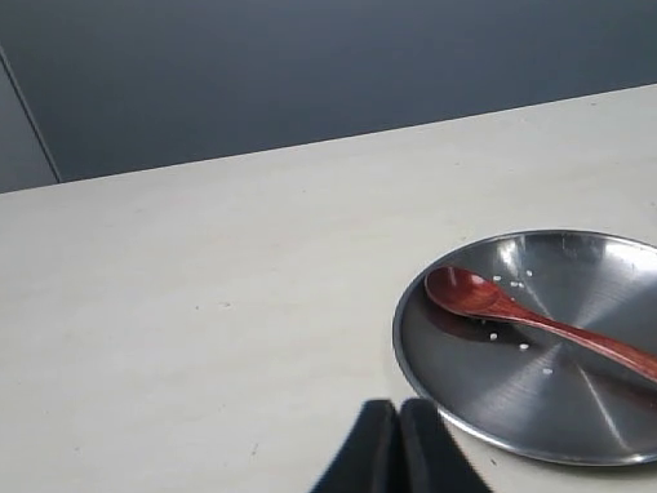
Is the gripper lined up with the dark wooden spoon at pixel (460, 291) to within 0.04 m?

nope

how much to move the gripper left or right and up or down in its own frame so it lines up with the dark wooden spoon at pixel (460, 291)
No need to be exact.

right 0.04 m, then down 0.08 m

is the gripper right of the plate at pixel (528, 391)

nope

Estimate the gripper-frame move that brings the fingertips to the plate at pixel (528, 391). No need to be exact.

right 0.07 m, then down 0.11 m, then forward 0.20 m

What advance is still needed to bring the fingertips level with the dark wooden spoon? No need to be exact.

approx. 0.28 m

